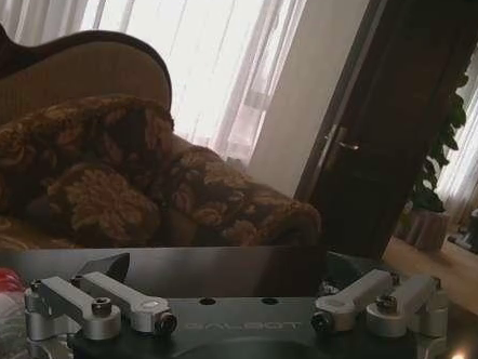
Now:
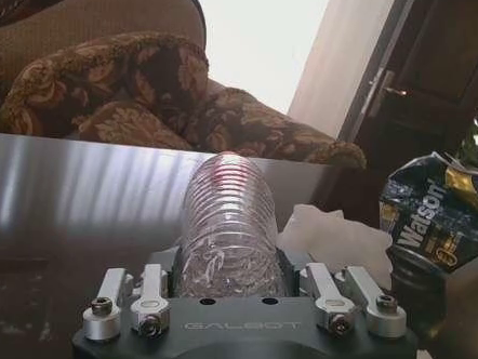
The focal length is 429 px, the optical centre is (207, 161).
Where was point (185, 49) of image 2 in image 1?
[151, 110]
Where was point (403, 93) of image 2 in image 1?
[356, 148]
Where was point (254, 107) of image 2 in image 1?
[217, 166]
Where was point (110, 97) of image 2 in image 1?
[79, 159]
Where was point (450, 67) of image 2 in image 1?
[397, 123]
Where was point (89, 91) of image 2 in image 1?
[58, 153]
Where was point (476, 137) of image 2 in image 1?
[425, 182]
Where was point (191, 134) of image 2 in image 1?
[156, 192]
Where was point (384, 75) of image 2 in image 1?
[338, 131]
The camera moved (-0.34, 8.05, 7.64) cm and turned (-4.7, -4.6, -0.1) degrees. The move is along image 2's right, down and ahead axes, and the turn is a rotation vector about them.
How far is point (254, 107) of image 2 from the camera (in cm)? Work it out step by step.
Same point in image 1: (217, 166)
Lens distortion: small
With the camera's turn undone = (217, 166) rotated by (4.7, 4.6, 0.1) degrees = (252, 131)
Shift in y = 131 − 107 = 24 px
Pixels from centre = 131 − 161 = -30 px
Depth = (focal length × move down − pixels from centre × move ahead) / shift = (429 × 8.05 − (-30) × 7.64) / 24 = (3453.45 − (-229.2)) / 24 = 3682.65 / 24 = 153.4 cm
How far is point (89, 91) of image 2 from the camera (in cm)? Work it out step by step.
Same point in image 1: (58, 153)
Lens distortion: small
With the camera's turn undone = (58, 153) rotated by (4.7, 4.6, 0.1) degrees = (95, 118)
Shift in y = 118 − 91 = 27 px
Pixels from centre = 118 − 161 = -43 px
Depth = (focal length × move down − pixels from centre × move ahead) / shift = (429 × 8.05 − (-43) × 7.64) / 27 = (3453.45 − (-328.52)) / 27 = 3781.97 / 27 = 140.1 cm
